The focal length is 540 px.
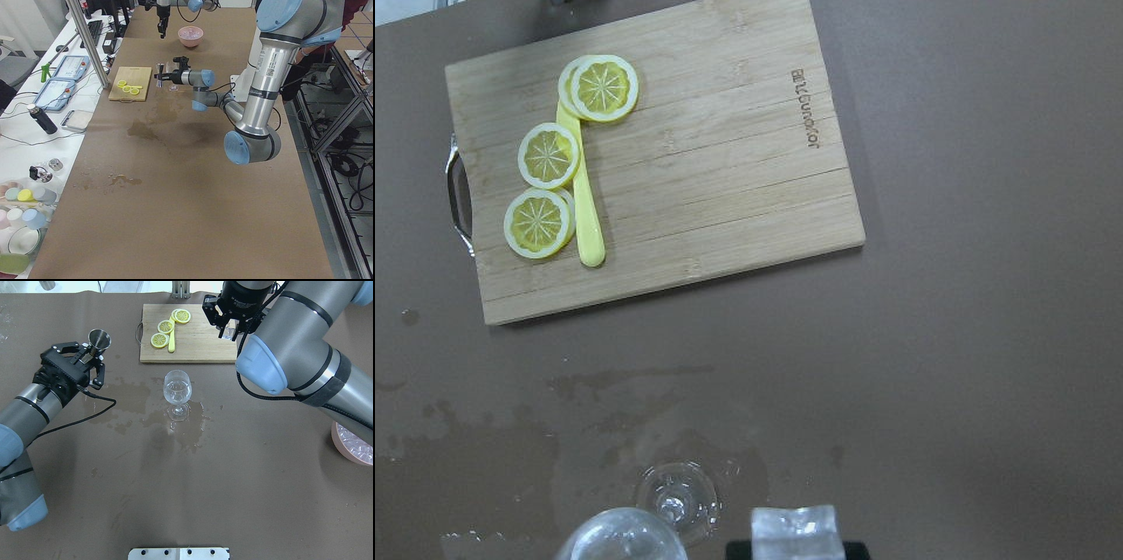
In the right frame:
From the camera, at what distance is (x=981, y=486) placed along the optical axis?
0.427 metres

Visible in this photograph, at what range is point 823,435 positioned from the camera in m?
0.443

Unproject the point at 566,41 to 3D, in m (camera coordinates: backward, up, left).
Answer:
(-0.478, 0.212, 0.162)

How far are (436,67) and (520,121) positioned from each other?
11.5 cm

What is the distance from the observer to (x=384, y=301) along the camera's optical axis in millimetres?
491

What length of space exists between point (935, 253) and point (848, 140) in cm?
12.0

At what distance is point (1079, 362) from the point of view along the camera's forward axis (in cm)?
42.8

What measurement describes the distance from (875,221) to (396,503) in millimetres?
483

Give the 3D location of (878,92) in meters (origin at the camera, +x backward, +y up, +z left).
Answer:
(-0.463, 0.161, -0.110)

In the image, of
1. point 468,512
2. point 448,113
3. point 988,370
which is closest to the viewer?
point 988,370

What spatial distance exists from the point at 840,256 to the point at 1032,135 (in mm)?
187

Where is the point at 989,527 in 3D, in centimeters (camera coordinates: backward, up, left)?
(-42.4, -19.5, -18.9)

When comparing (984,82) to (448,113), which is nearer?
(984,82)

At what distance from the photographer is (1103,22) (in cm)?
44.9

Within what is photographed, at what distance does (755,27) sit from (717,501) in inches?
15.75

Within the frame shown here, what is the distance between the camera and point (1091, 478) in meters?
0.420

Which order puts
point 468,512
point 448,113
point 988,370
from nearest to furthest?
point 988,370 < point 468,512 < point 448,113

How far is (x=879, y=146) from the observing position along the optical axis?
18.07 inches

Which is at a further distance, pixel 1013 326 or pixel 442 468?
pixel 442 468

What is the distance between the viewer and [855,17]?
0.471 meters

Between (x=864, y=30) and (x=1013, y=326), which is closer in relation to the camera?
(x=1013, y=326)

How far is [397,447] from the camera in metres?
0.478

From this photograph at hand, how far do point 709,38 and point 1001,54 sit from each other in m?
0.249
